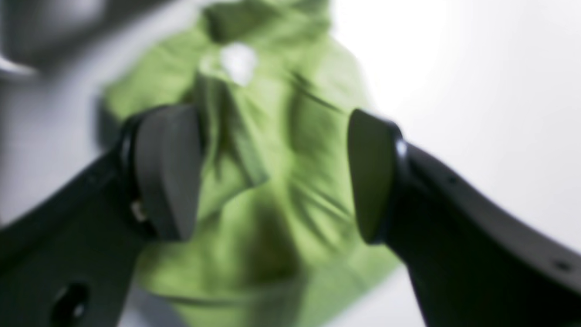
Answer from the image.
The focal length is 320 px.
Depth to the surface at (x=484, y=115), please. Report lengths in mm.
=> 227 mm
Depth to the surface at (x=10, y=173), please. Report lengths in mm.
=> 166 mm
How far into the scene is the surface at (x=513, y=182), counting from the camera in mm?
=> 231 mm
which one closer to camera, the surface at (x=419, y=136) or the surface at (x=59, y=76)?
=> The surface at (x=59, y=76)
I'm wondering how far the surface at (x=419, y=136) is from the surface at (x=502, y=75). Report lengths in mm.
=> 77 mm
Need depth of the surface at (x=138, y=182) from the camera. Report lengths in mm.
=> 81 mm
Could you check if the surface at (x=502, y=75) is closer to the camera than 400 mm? True or false?
=> True
